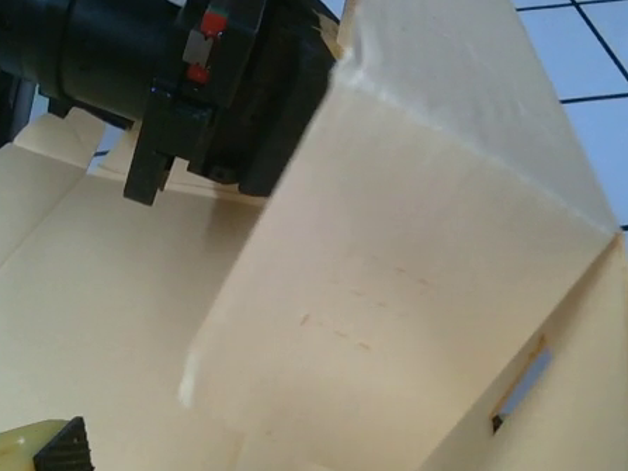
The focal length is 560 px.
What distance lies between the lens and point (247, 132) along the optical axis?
192 mm

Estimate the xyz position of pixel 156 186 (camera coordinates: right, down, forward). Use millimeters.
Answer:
(-51, -16, 175)

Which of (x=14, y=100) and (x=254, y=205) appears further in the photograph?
(x=14, y=100)

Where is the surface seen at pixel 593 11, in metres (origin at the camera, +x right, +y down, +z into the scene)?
(0.205, -0.164, 0.425)

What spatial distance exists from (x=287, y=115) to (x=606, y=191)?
228mm

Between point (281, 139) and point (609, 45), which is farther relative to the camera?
point (609, 45)

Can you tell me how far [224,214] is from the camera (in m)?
0.308

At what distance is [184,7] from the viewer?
161 millimetres

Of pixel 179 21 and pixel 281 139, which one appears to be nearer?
pixel 179 21

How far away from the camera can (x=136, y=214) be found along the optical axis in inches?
11.48

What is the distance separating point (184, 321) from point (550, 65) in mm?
301

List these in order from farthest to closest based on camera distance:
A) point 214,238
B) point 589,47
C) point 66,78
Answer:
point 589,47
point 214,238
point 66,78

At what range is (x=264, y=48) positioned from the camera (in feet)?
0.565

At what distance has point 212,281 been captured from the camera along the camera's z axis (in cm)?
27.8

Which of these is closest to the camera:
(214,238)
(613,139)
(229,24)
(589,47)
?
(229,24)

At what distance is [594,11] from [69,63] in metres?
0.396

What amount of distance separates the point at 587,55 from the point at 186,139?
1.110 ft

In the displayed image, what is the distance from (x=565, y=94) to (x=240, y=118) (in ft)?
0.884

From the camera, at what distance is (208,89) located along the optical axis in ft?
0.518

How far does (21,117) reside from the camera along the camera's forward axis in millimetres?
350

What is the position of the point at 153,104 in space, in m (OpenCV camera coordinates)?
(-0.046, -0.037, 0.156)

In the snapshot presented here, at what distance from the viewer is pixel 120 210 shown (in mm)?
290

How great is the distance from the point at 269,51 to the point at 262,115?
0.023 meters
